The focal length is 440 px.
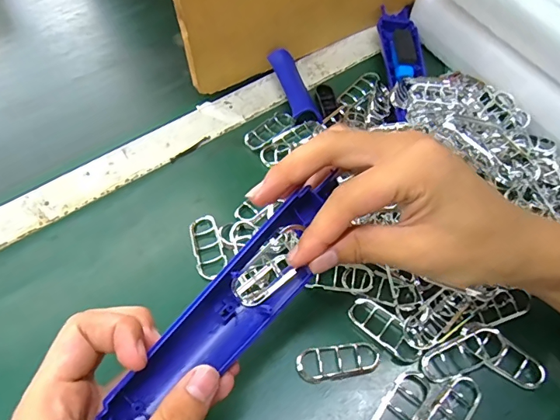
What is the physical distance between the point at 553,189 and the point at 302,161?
215 millimetres

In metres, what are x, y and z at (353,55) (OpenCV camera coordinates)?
(0.077, -0.161, 0.460)

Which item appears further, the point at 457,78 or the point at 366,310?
the point at 457,78

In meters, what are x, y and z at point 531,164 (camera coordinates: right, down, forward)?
(0.185, -0.033, 0.324)

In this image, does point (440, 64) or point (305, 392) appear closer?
point (305, 392)

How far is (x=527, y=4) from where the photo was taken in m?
0.34

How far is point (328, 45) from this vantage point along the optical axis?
454mm

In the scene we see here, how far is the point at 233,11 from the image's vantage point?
0.37m

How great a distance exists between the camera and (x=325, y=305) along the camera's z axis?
0.31 m

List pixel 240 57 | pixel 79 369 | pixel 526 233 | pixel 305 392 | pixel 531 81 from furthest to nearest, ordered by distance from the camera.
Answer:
pixel 240 57 → pixel 531 81 → pixel 305 392 → pixel 526 233 → pixel 79 369

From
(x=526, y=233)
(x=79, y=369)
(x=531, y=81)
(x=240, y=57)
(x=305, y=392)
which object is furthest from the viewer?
(x=240, y=57)

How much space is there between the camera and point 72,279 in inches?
12.55

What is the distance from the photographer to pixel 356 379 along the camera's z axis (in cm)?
28.1

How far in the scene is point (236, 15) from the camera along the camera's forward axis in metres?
0.38

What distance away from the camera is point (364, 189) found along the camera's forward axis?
0.690ft

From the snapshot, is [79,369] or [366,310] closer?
[79,369]

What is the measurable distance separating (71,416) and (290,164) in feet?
0.49

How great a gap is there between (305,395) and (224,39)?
11.56 inches

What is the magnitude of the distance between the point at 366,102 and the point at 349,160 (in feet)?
0.61

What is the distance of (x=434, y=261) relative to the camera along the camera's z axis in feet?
0.72

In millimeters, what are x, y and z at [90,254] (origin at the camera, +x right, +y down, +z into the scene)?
(-143, 33, 331)

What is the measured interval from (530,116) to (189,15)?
293 mm

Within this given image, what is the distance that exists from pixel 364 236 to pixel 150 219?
7.52 inches
